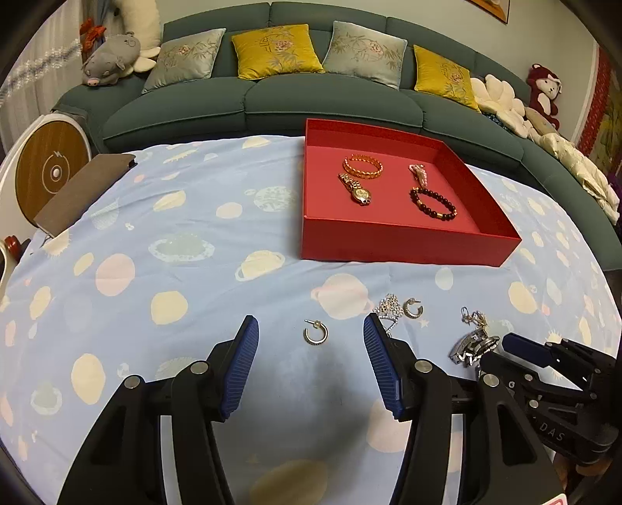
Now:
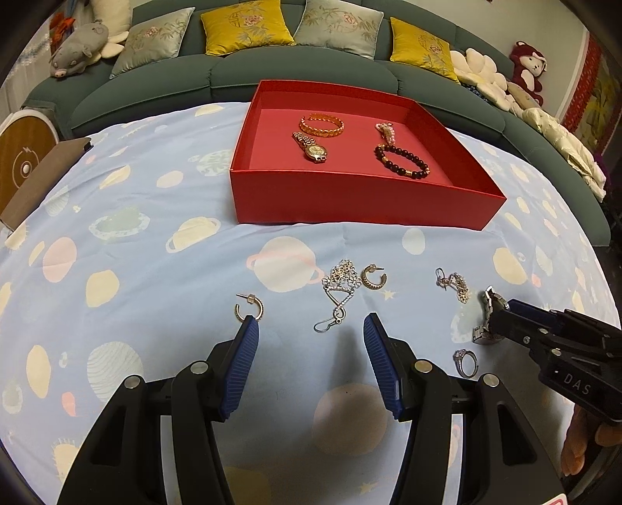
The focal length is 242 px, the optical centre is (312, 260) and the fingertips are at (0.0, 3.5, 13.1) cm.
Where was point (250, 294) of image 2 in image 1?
[316, 320]
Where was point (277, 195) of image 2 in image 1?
[340, 239]
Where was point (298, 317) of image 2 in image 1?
[354, 340]
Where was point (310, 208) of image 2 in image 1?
[362, 250]
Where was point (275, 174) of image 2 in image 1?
[338, 222]
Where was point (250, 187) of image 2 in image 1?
[316, 231]
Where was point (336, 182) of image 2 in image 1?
[385, 231]
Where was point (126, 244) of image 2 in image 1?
[192, 269]
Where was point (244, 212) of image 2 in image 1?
[308, 251]
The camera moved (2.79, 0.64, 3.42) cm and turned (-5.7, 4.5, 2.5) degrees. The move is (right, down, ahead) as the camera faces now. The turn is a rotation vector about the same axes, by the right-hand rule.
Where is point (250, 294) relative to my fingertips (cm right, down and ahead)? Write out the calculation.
In image 1: (316, 320)
Lens distortion: small
With the camera's turn undone = (316, 320) rotated by (5.7, -4.5, -2.5) degrees = (299, 295)
Shift in x = 299 − 250 = 49 px
Pixels from centre = 299 − 312 = -13 px
Depth = (focal length × move right − pixels from centre × move ahead) / shift = (242 × 2.79 − (-13) × 3.42) / 49 = (675.18 − (-44.46)) / 49 = 719.64 / 49 = 14.7 cm
Right of the camera = (x − centre x) × depth / focal length = (250 − 312) × 14.7 / 242 = -3.8 cm
Down from the camera = (y − centre y) × depth / focal length = (294 − 260) × 14.7 / 242 = 2.1 cm
Offset = (right, down, depth) − fingertips = (-3.8, 2.1, 14.7) − (0.0, 3.5, 13.1) = (-3.8, -1.4, 1.6) cm
Between the fingers? no
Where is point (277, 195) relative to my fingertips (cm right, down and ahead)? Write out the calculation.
In image 1: (340, 239)
Lens distortion: small
With the camera's turn undone = (340, 239) rotated by (5.7, -4.5, -2.5) degrees = (320, 214)
Shift in x = 320 − 277 = 43 px
Pixels from centre = 320 − 312 = 8 px
Depth = (focal length × move right − pixels from centre × move ahead) / shift = (242 × 2.79 − 8 × 3.42) / 43 = (675.18 − 27.36) / 43 = 647.82 / 43 = 15.1 cm
Right of the camera ≈ -2.3 cm
Down from the camera ≈ -4.3 cm
Offset = (right, down, depth) − fingertips = (-2.3, -4.3, 15.1) − (0.0, 3.5, 13.1) = (-2.3, -7.8, 2.0) cm
Between the fingers? no
